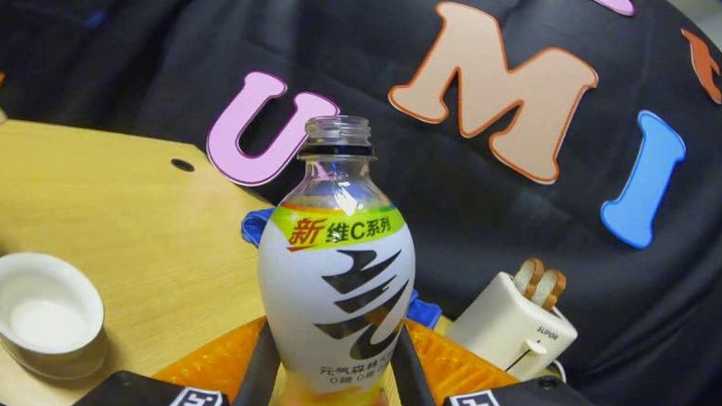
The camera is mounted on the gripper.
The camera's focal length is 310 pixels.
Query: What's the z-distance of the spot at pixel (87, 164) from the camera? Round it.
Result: About 13 inches.
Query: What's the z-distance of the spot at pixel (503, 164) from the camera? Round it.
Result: About 20 inches.
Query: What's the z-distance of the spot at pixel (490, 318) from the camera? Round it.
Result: About 13 inches.
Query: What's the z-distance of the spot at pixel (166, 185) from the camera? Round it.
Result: About 18 inches.
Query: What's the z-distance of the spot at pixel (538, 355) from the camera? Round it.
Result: About 11 inches.
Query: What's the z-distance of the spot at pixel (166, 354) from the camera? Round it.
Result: About 7 inches.
